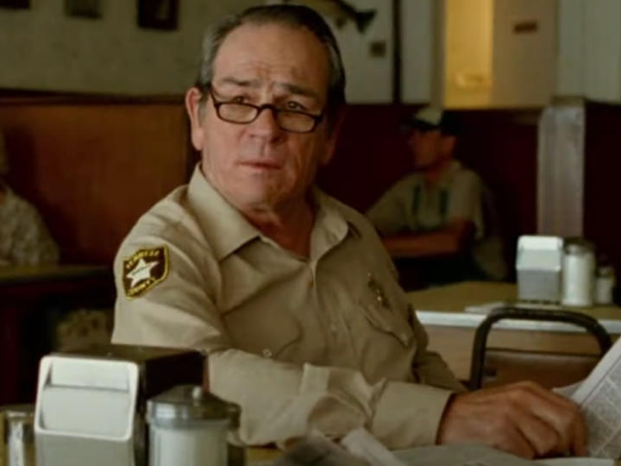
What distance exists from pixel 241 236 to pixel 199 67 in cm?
30

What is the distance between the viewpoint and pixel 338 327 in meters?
2.09

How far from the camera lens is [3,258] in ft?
18.1

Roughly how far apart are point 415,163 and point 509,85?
103 inches

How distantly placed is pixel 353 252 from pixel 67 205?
3.86 m

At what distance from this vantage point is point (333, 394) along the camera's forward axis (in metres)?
1.69

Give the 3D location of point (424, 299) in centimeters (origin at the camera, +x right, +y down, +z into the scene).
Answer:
(33, 19, 396)

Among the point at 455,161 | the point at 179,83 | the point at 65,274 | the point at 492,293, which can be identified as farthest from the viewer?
the point at 179,83

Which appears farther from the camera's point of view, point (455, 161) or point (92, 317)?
point (455, 161)

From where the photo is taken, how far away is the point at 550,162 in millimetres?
6435

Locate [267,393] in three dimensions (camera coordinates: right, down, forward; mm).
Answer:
(-53, 199, 1719)

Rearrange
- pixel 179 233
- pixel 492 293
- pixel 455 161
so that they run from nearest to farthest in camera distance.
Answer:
pixel 179 233 → pixel 492 293 → pixel 455 161

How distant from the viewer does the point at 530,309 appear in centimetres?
341

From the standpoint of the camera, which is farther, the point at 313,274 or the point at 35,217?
the point at 35,217

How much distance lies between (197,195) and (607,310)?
6.26ft

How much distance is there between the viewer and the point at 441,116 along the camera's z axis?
6811mm

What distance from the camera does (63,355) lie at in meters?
1.15

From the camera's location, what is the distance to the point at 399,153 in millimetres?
7385

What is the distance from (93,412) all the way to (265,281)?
3.01 feet

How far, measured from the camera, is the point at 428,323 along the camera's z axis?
3.66 meters

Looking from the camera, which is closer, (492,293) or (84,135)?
(492,293)

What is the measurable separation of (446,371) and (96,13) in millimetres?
5555

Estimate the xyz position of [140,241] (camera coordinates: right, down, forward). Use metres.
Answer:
(-0.24, 0.01, 1.98)
